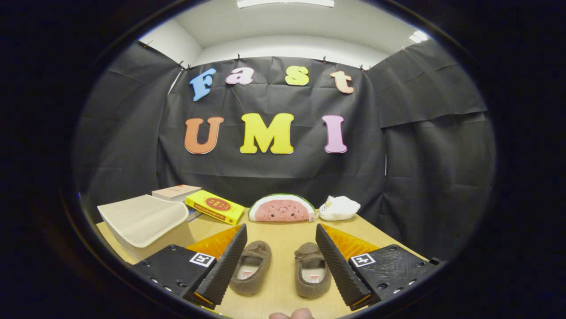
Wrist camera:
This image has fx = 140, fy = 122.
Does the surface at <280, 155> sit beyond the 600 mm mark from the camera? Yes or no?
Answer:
Yes
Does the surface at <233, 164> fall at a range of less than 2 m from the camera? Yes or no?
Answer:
Yes
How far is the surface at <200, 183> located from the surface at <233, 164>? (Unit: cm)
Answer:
~31.2 cm
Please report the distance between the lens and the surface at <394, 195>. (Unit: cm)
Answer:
~76.1 cm
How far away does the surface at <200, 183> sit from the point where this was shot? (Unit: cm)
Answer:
~86.9 cm
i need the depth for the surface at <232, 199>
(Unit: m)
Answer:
~0.875 m
